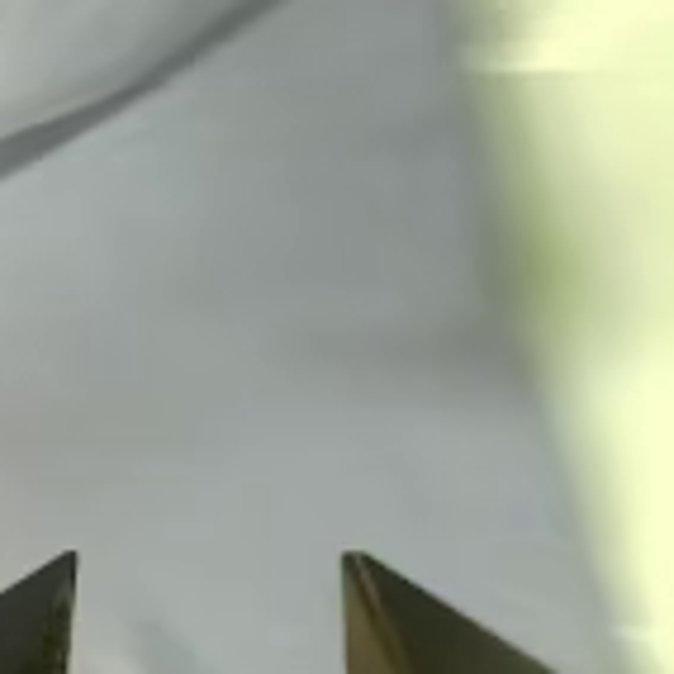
Q: Can you see whether the point at column 462, row 282 or the point at column 73, row 92 is farther from the camera?
A: The point at column 73, row 92
Q: Can you see whether the point at column 533, row 439 or the point at column 301, row 434 is farther from the camera?
A: The point at column 301, row 434
Q: How much distance separates the camera from the point at column 272, row 177? In cm, please.
A: ~25.2 cm
Q: Determine the distance from the point at column 301, row 434 to the point at column 272, row 177. In cm, please.
A: ~6.3 cm
